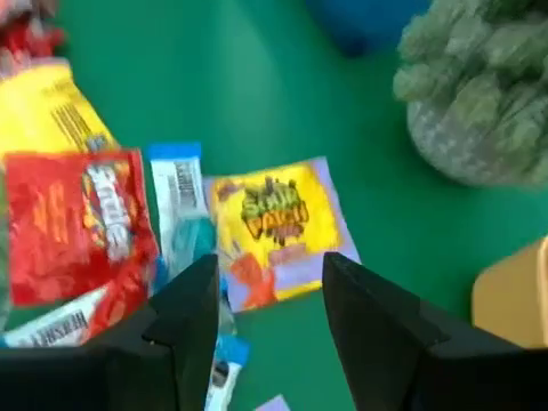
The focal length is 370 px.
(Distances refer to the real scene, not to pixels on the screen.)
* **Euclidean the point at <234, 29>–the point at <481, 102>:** 18.5 centimeters
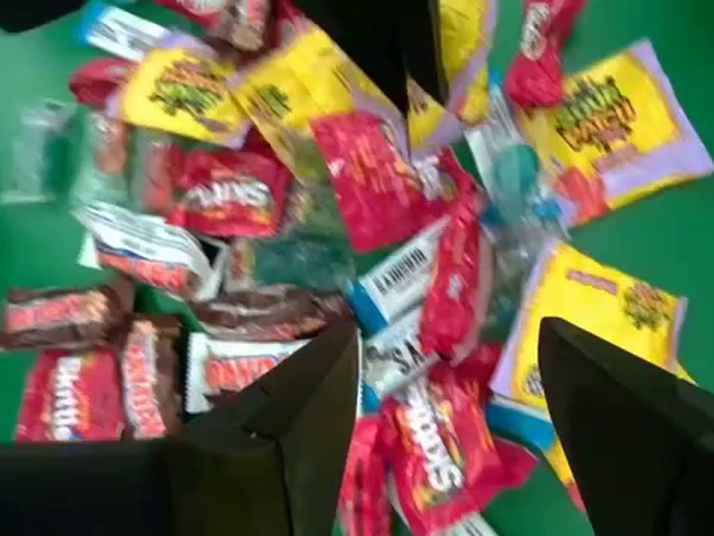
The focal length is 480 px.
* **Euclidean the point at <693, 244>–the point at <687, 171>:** 3.7 centimeters
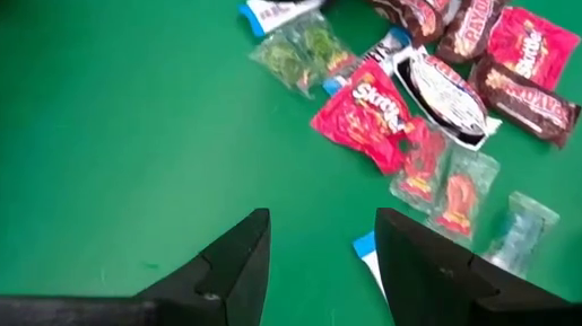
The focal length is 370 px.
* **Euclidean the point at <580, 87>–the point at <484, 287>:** 37.5 centimeters
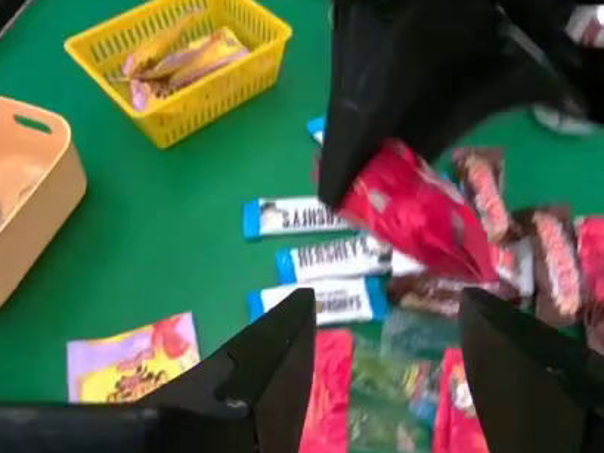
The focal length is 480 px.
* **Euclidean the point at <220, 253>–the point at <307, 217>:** 7.0 centimeters
